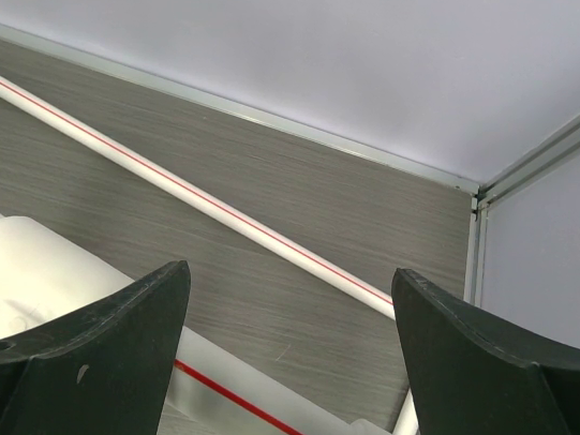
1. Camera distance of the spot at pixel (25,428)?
Somewhere near 6.3 cm.
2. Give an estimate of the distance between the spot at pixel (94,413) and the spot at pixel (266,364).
Just about 45.5 cm.
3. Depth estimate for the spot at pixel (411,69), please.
Roughly 52.7 cm.
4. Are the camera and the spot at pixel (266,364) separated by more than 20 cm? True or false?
true
